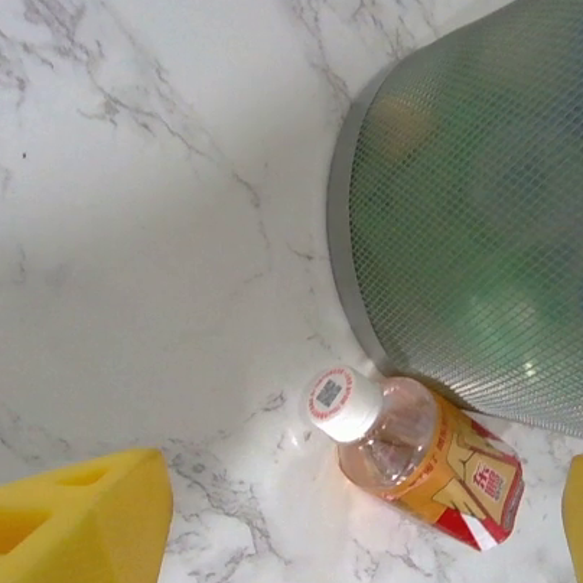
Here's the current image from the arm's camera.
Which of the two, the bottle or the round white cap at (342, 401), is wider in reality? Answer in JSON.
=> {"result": "bottle"}
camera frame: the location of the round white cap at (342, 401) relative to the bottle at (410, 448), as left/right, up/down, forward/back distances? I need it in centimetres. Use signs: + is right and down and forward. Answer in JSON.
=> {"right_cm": -3.0, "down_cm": -2.3, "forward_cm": -1.2}
